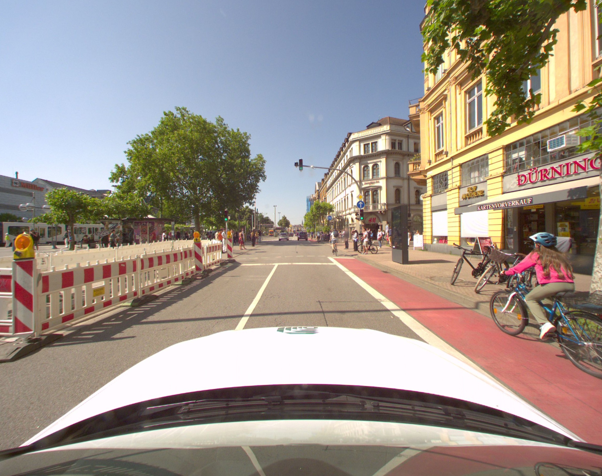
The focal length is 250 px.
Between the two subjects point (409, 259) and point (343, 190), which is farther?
point (343, 190)

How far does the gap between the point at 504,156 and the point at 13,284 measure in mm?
16054

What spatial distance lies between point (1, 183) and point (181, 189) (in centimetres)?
5038

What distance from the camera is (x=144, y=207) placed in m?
21.0

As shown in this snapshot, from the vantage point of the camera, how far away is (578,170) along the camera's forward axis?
8424mm

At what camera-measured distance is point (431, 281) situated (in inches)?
287

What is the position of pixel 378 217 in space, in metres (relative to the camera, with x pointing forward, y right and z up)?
(37.53, 11.38, 3.00)

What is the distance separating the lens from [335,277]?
8326 mm

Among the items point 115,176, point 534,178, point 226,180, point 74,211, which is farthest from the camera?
point 226,180

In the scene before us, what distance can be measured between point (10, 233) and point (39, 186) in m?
43.6

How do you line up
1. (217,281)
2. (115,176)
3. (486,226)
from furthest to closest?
1. (115,176)
2. (486,226)
3. (217,281)

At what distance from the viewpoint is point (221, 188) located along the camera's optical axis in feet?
102

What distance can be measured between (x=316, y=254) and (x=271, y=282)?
9.07 meters

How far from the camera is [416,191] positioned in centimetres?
3853

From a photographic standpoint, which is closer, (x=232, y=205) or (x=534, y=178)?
(x=534, y=178)

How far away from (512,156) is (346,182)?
3465 cm

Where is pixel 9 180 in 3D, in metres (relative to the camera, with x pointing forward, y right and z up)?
(56.10, -68.04, 13.22)

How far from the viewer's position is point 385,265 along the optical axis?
10.8 metres

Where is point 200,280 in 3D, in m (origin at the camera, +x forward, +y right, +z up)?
(8.43, -3.42, -1.43)

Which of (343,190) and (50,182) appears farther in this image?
(50,182)

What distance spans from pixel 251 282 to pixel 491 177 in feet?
39.4

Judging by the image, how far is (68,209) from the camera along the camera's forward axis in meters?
18.7

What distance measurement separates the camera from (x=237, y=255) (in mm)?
16261
